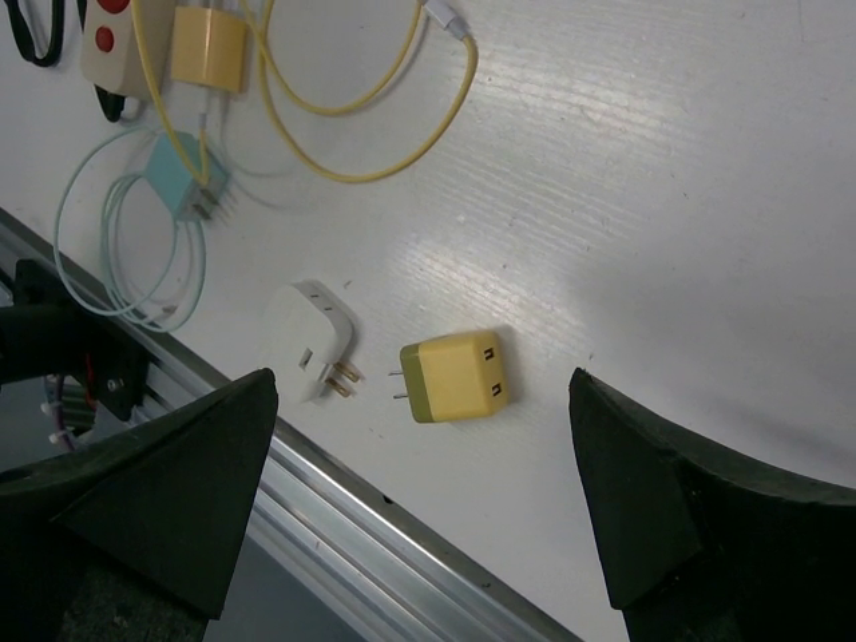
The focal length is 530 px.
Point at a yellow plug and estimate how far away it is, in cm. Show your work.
Location: (209, 39)
Endpoints: (173, 46), (244, 52)
Span in the image = √((244 − 173)² + (52 − 46)²) = 71 px
Actual span ≈ 4.3 cm
Depth = focal length × actual span / span in the image = 530 × 4.3 / 71 = 32.1 cm
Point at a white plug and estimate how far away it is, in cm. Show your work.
Location: (308, 328)
Endpoints: (299, 282), (314, 398)
Span in the image = √((314 − 299)² + (398 − 282)²) = 117 px
Actual span ≈ 7.1 cm
Depth = focal length × actual span / span in the image = 530 × 7.1 / 117 = 32.2 cm
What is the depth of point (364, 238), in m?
0.30
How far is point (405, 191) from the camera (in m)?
0.28
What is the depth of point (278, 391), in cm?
33.1
